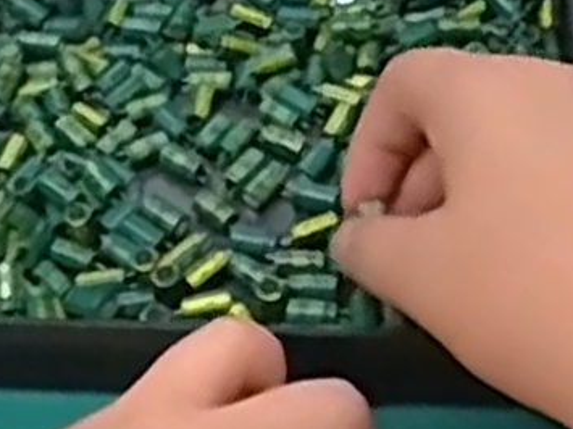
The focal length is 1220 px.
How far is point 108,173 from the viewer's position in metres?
0.380

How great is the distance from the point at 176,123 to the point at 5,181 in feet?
0.190

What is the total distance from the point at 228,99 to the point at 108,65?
0.046m

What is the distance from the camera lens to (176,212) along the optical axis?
1.224 ft

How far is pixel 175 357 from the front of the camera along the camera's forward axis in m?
0.280

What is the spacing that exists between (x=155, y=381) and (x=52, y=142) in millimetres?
139

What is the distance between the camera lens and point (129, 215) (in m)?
0.372

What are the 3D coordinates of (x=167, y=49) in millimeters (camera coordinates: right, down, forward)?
(-41, -57, 415)

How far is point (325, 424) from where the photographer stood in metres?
0.269

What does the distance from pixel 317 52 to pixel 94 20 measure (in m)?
0.081

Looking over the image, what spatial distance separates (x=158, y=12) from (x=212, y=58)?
0.029 meters

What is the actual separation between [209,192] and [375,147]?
0.070 metres

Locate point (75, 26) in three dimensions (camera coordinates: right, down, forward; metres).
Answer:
(-0.075, -0.066, 0.424)

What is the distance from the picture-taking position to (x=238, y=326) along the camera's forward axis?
0.942ft

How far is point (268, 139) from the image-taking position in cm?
38.7

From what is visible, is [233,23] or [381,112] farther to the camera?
[233,23]

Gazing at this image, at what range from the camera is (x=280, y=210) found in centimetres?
37.5

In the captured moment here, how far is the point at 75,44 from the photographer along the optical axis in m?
0.421

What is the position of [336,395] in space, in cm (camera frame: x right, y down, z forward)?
(1.1, 4.0, 27.4)

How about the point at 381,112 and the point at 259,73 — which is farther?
the point at 259,73
